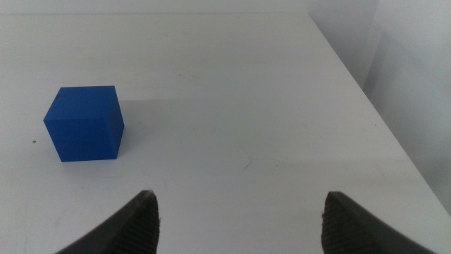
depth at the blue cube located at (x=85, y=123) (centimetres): 28
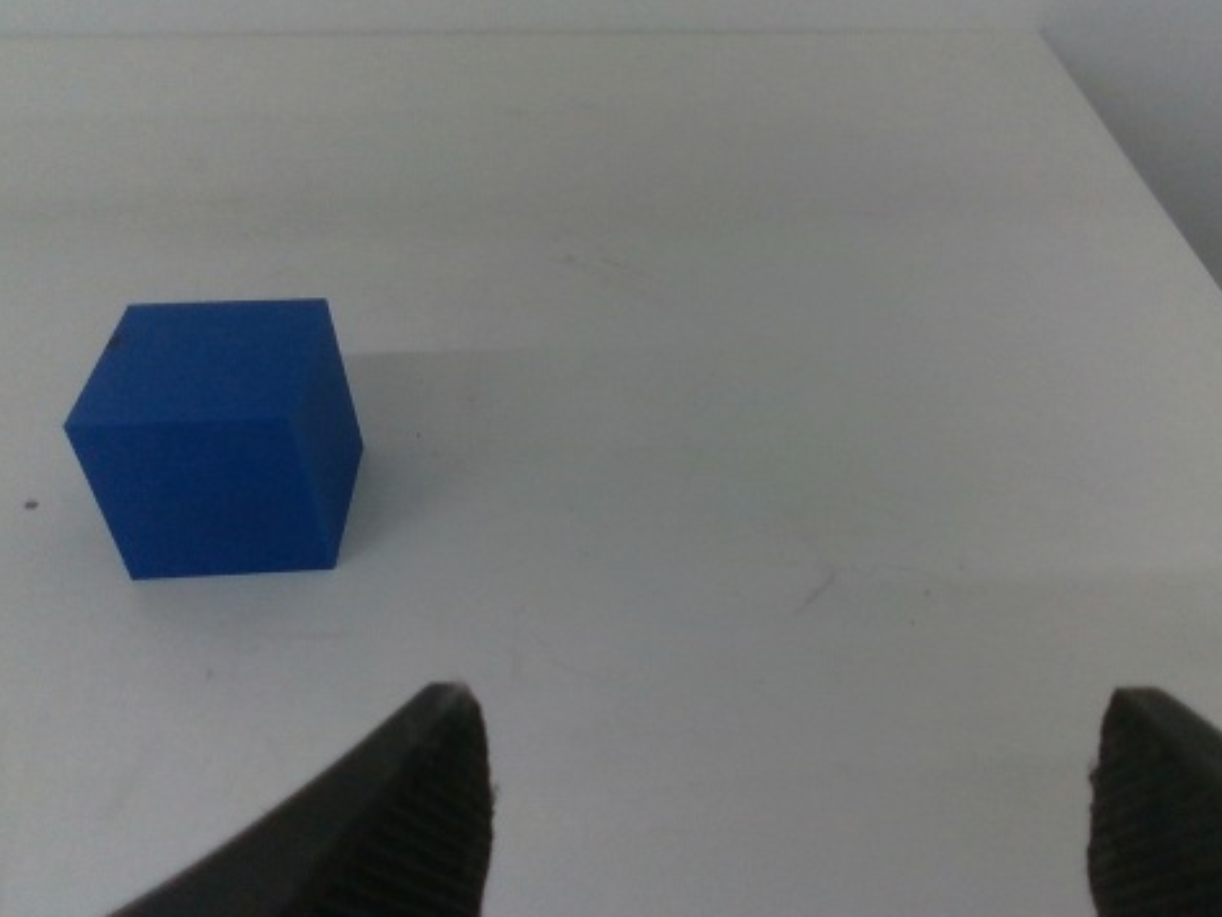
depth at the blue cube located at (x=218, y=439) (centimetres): 27
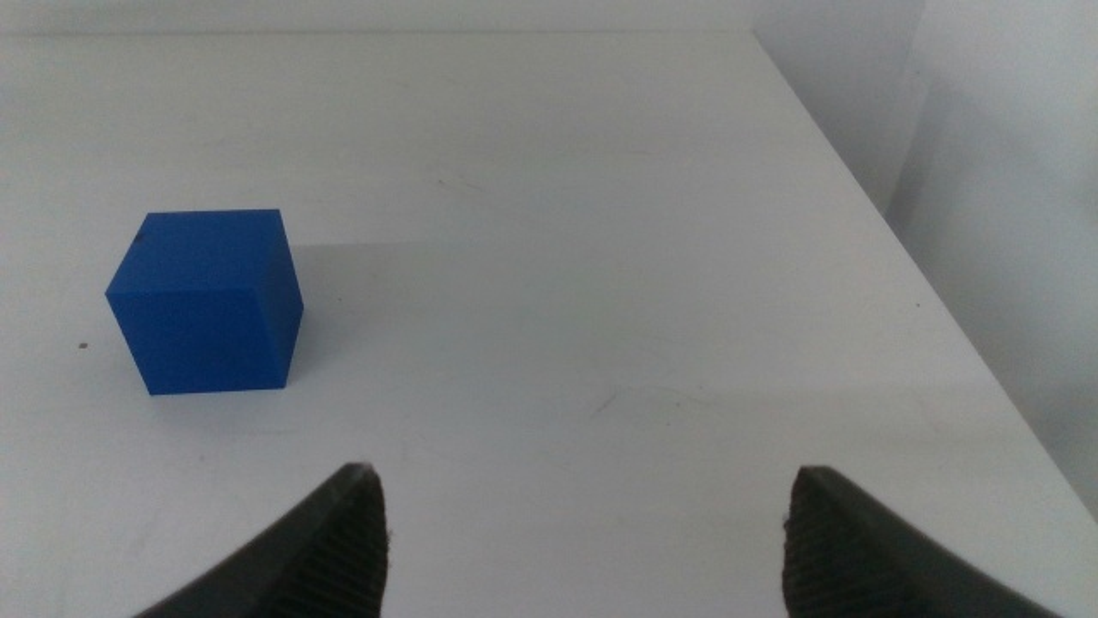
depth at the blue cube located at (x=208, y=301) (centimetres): 27
